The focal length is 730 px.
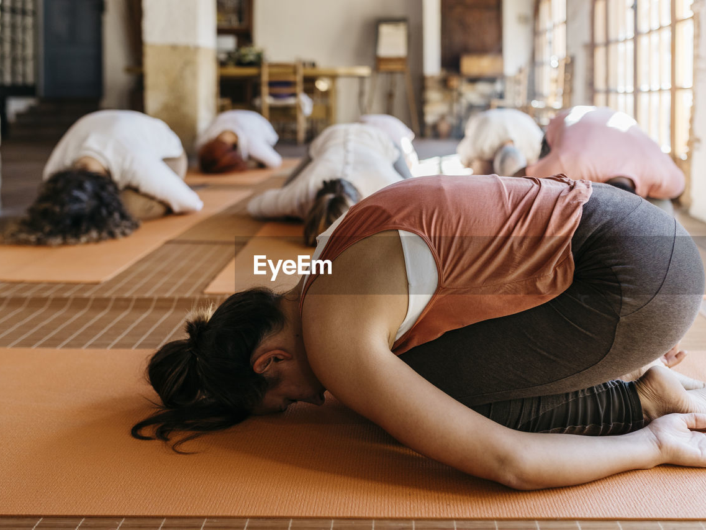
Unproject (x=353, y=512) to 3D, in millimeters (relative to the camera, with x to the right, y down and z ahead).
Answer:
(0, 434, 1282)

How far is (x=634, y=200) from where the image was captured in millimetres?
1436

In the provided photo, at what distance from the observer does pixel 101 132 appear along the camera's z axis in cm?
406

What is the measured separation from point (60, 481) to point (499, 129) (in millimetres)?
4208

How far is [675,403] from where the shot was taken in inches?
58.9

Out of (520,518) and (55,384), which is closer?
(520,518)

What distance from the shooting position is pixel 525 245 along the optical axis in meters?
1.33

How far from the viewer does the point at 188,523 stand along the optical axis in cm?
127

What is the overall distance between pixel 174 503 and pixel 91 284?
5.75ft

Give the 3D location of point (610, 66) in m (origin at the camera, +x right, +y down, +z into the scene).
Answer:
(2.14, -1.65, 6.06)

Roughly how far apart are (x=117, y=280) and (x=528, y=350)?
201 cm

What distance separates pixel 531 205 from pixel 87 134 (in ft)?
10.9

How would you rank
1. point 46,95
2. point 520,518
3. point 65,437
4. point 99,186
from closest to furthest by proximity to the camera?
point 520,518
point 65,437
point 99,186
point 46,95

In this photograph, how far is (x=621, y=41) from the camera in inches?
227

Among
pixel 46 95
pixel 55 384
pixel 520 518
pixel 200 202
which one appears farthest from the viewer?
pixel 46 95

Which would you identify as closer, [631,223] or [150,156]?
[631,223]

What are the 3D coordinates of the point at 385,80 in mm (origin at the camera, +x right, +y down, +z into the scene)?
(525, -2942, 11656)

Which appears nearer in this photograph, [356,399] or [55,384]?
[356,399]

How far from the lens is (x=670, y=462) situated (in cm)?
140

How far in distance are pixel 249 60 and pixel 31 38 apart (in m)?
3.34

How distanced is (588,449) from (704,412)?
0.34 m

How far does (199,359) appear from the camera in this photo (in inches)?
55.9

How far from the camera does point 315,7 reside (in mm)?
11704
